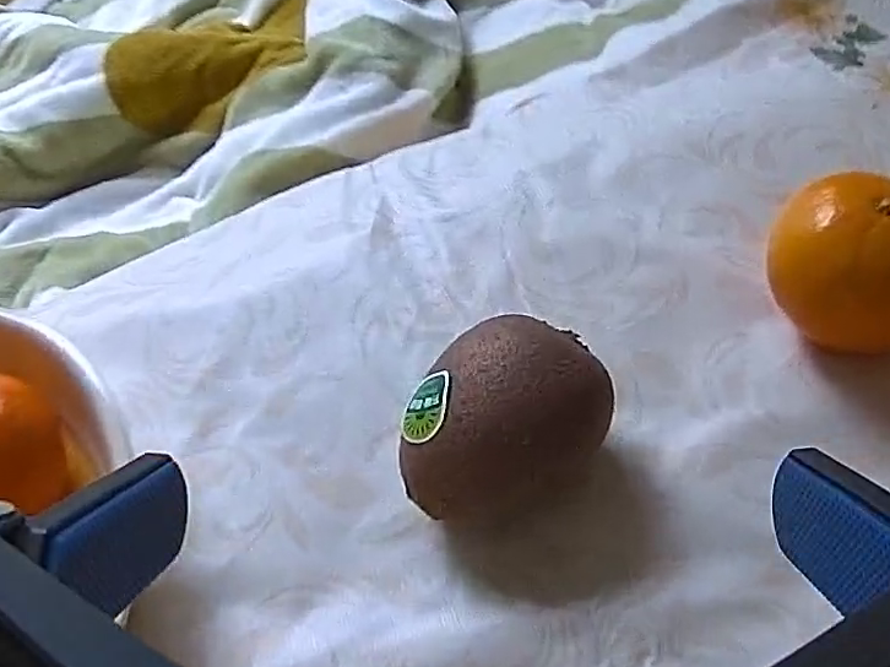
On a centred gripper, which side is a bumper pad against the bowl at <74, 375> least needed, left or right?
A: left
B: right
B

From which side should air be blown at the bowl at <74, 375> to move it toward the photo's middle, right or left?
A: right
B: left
B

